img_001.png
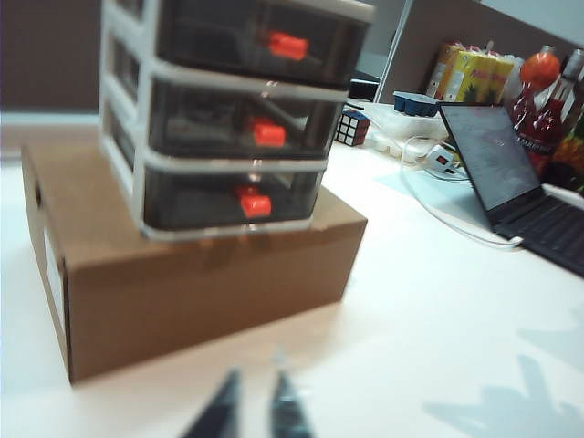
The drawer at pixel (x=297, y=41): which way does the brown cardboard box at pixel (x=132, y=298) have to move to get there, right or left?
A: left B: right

B

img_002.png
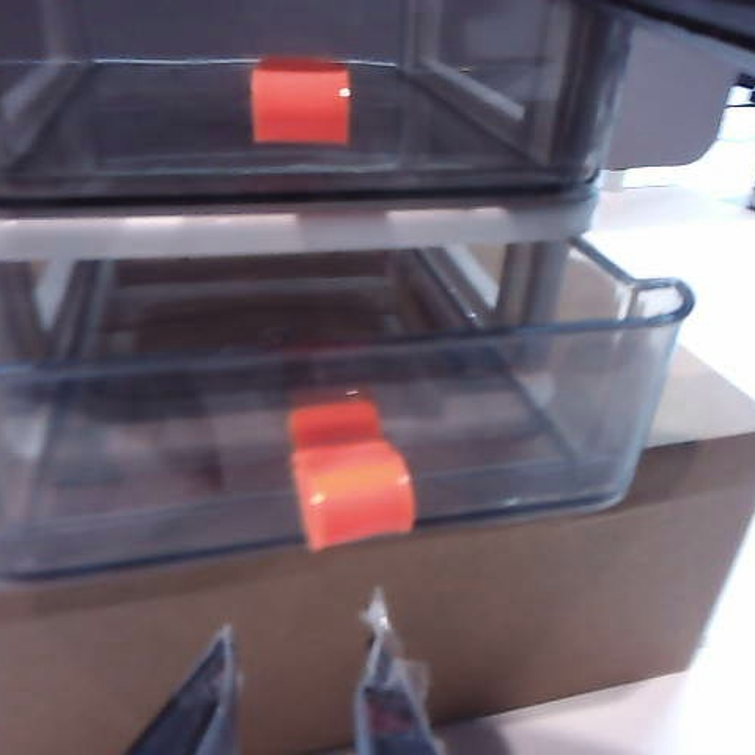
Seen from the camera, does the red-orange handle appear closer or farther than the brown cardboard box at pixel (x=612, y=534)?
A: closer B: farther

A

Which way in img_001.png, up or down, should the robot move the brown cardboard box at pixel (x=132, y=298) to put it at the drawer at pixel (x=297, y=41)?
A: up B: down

A

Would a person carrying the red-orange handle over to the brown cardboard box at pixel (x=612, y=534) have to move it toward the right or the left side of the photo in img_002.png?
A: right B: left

A

